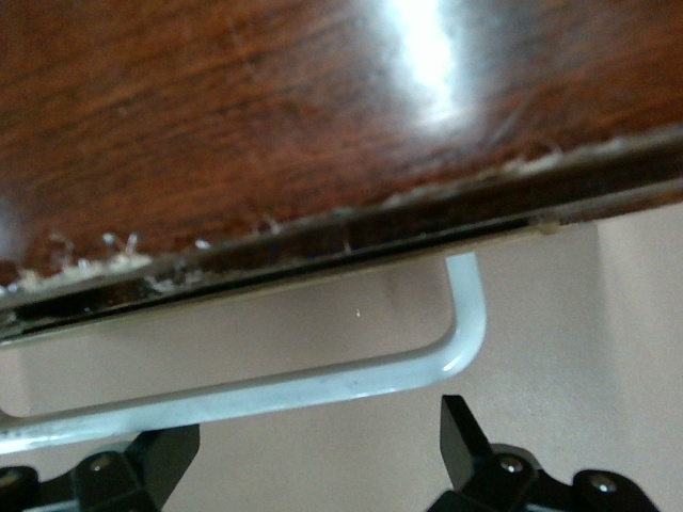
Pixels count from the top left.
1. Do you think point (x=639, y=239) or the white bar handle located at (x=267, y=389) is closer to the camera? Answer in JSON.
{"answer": "white bar handle located at (x=267, y=389)"}
